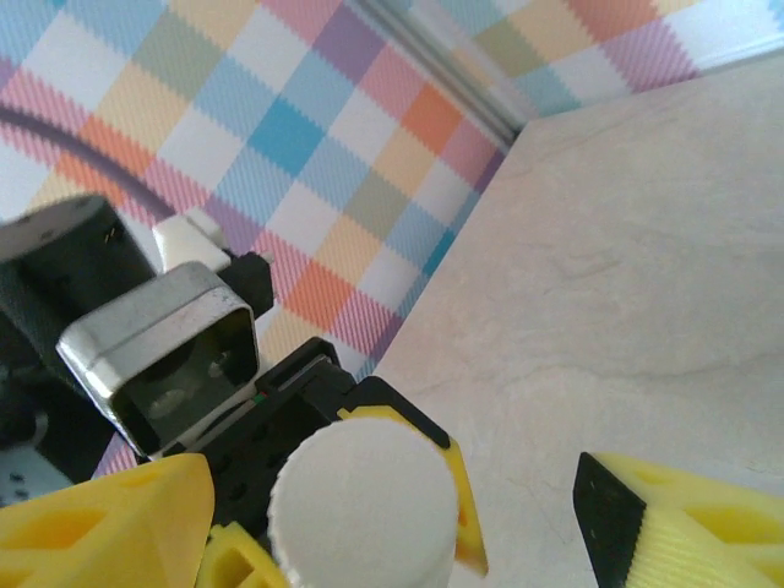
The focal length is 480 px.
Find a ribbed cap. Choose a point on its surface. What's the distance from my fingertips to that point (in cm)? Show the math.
Where the fingertips would meet: at (394, 477), depth: about 9.3 cm
Ribbed cap: at (355, 502), depth: about 10.2 cm
Ahead = object depth - fingertip depth = 10.2 - 9.3 = 0.9 cm
Right of the fingertips: about -0.8 cm
Down from the fingertips: about 0.9 cm
Total distance = sqrt(ahead^2 + right^2 + down^2) = sqrt(0.9^2 + (-0.8)^2 + 0.9^2) = 1.5 cm
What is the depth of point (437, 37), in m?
0.745
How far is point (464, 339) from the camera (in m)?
0.609
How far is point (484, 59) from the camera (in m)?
0.732
